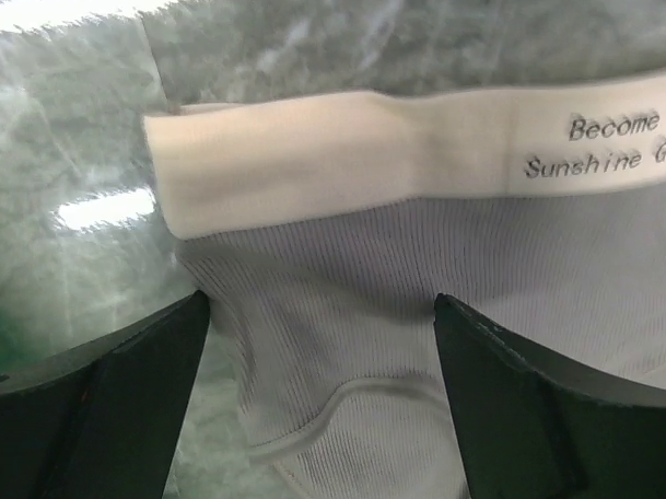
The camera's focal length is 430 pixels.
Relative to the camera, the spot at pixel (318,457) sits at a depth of 19.0 cm.
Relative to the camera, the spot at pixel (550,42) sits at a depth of 12.4 cm.
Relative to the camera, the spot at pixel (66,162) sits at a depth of 12.4 cm.
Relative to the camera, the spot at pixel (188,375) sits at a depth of 13.3 cm.
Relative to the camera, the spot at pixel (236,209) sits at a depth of 13.0 cm.
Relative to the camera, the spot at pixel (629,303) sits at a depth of 17.7 cm.
